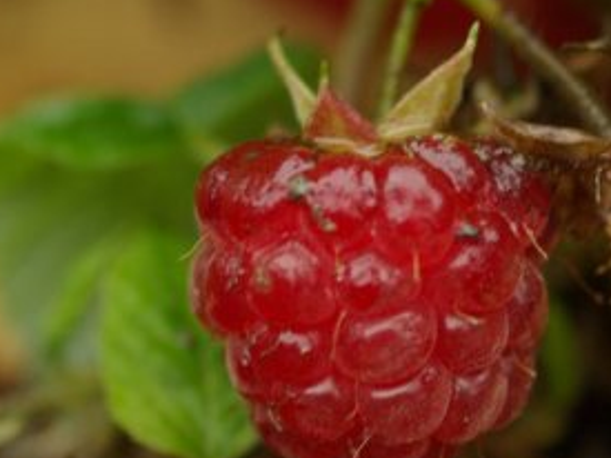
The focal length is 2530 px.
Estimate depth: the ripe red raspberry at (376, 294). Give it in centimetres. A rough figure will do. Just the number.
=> 12
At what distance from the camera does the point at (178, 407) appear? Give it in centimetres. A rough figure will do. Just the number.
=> 14
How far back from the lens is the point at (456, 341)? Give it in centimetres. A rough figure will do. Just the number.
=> 12
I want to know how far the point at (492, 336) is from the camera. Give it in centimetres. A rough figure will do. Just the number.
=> 12
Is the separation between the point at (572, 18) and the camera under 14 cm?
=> No
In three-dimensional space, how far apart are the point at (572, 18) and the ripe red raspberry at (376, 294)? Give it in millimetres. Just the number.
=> 77
